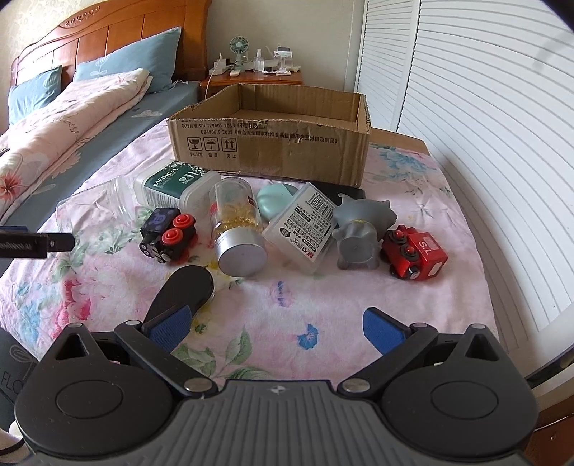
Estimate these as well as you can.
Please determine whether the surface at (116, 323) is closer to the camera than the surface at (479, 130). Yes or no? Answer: yes
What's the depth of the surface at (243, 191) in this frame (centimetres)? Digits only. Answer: 23.9
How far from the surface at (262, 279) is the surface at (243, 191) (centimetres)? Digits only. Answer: 8.2
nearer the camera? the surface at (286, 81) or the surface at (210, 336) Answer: surface at (210, 336)
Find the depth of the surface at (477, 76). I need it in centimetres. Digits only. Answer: 33.1
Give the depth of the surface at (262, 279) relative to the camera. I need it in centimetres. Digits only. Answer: 22.3
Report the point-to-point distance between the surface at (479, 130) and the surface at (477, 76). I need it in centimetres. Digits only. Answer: 11.6
